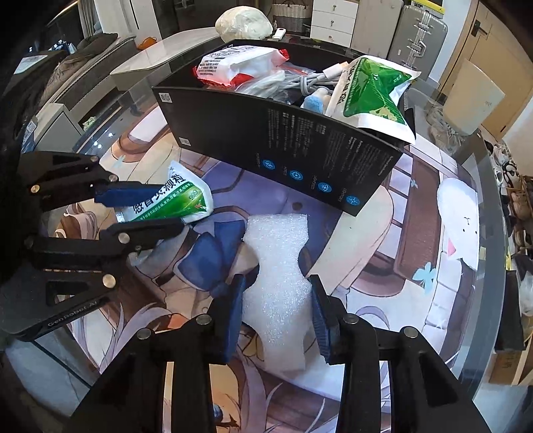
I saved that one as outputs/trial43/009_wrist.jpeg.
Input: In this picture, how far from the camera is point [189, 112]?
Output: About 4.8 inches.
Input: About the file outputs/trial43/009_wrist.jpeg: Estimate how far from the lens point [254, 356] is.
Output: 4.5 inches.
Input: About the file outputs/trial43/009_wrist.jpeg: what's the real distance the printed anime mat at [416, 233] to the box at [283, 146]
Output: ~5.1 inches
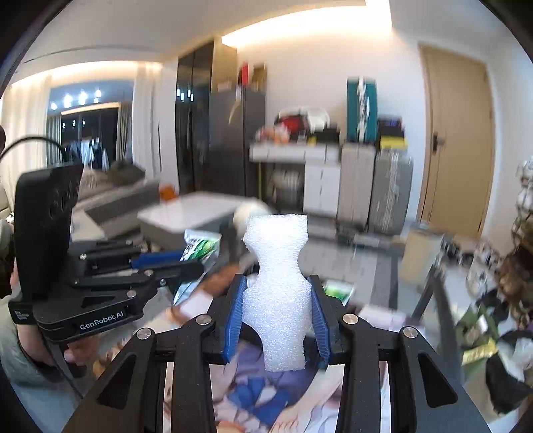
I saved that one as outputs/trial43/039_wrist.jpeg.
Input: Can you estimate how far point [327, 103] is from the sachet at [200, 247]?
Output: 92.7 inches
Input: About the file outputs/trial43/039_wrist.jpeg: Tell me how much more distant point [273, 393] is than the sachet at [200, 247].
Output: Point [273, 393] is farther by 1.1 inches.
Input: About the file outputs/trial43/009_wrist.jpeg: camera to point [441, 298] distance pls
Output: Its depth is about 4.9 inches.
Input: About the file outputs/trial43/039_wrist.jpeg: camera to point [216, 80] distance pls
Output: The camera is 78.7 inches from point [216, 80].
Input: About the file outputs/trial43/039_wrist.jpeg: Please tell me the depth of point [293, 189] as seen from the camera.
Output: The depth is 81.5 inches.
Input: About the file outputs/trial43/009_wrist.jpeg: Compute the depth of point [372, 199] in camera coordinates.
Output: It's 6.1 inches away.
